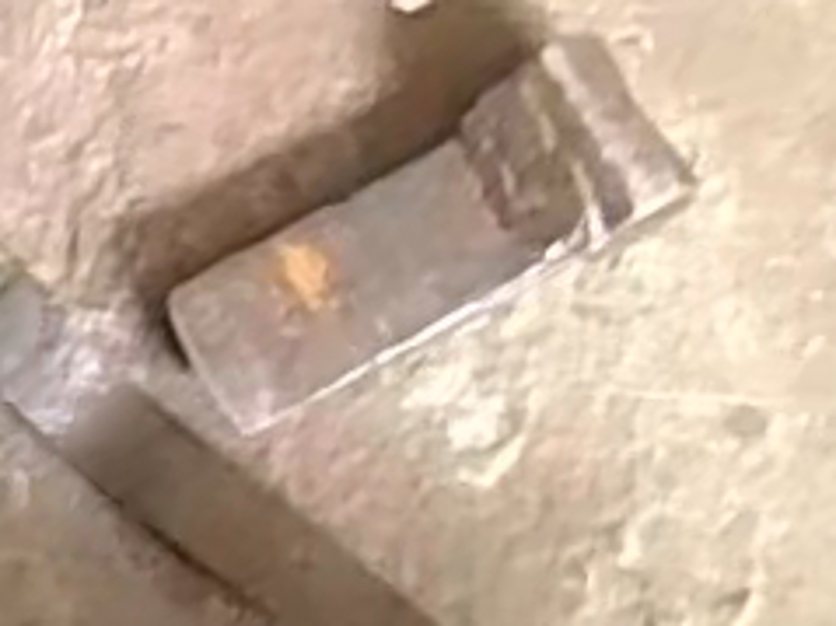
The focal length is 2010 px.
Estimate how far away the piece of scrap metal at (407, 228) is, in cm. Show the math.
Edge pixels: (203, 392), (641, 108)
Actual span ≈ 15.7 cm
Span in the image = √((641 - 203)² + (392 - 108)²) = 522 px
Distance = focal length × actual span / span in the image = 2010 × 15.7 / 522 = 60.5 cm
